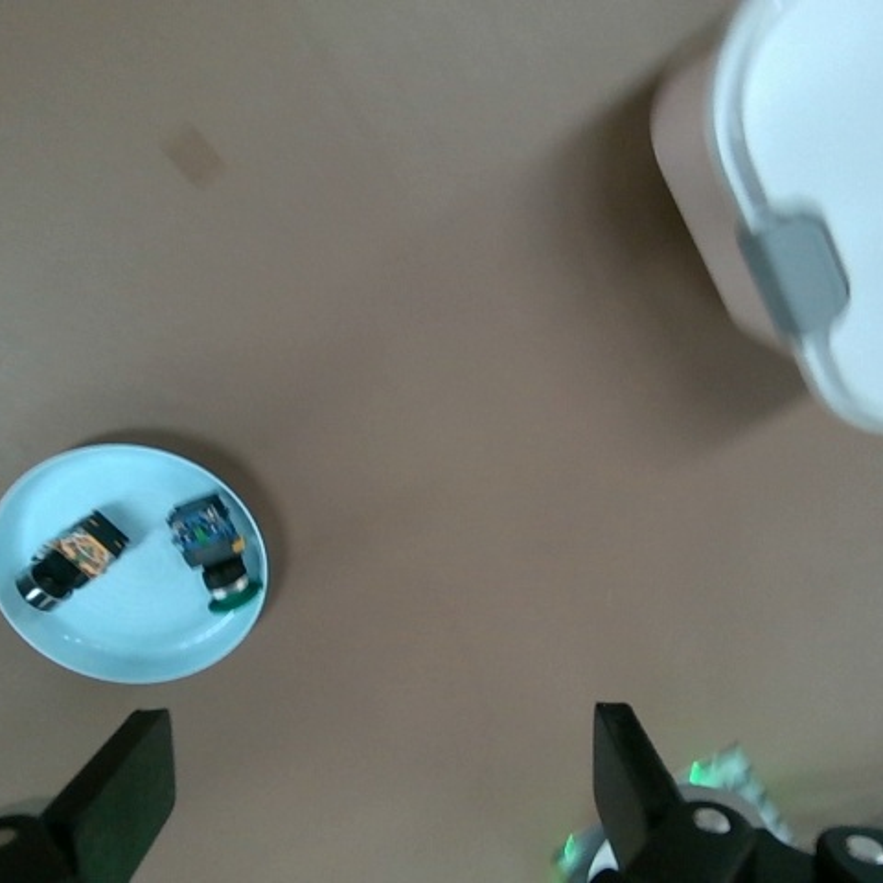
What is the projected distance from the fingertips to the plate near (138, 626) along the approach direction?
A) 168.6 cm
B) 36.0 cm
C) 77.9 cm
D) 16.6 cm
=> B
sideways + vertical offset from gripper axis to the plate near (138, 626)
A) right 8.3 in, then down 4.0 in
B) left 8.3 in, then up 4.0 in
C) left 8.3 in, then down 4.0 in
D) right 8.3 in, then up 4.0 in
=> C
